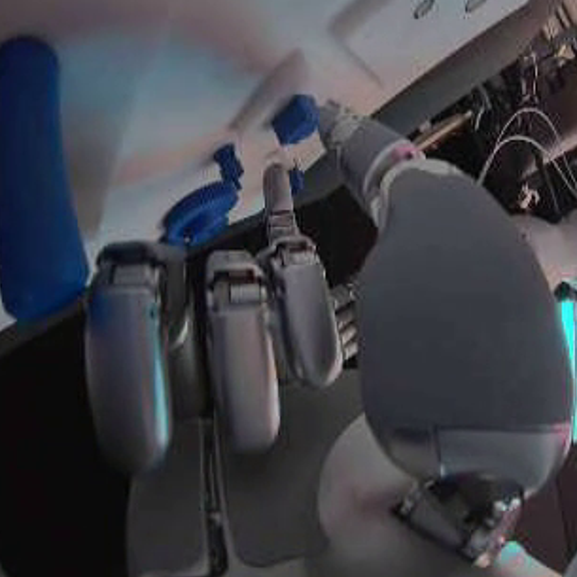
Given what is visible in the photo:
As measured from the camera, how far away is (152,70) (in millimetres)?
64

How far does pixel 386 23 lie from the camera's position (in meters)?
0.08

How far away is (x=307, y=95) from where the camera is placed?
129mm

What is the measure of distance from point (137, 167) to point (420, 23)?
0.16 meters

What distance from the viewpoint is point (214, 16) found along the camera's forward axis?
0.189ft

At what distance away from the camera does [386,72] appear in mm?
136

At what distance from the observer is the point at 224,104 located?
10.3cm

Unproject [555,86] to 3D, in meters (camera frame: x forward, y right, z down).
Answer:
(0.615, 1.335, -0.778)

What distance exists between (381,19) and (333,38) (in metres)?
0.02

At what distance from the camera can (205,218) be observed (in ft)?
0.62

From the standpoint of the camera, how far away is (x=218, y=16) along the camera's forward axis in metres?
0.06

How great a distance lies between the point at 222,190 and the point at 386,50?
0.14m

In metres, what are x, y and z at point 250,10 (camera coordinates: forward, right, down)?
(0.061, -0.016, -0.070)

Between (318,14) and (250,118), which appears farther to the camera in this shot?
(250,118)

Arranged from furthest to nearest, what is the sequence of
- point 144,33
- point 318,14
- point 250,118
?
point 250,118
point 318,14
point 144,33

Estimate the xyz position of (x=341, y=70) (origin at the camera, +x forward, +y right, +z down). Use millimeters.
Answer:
(121, 27, -100)

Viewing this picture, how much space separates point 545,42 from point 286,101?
157.1 centimetres

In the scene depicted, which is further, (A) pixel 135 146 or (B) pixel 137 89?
(A) pixel 135 146

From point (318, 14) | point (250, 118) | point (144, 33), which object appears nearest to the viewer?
point (144, 33)

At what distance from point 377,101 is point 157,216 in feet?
0.65

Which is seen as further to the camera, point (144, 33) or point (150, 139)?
point (150, 139)

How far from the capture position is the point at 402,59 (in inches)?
4.93

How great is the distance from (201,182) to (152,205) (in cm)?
3.6
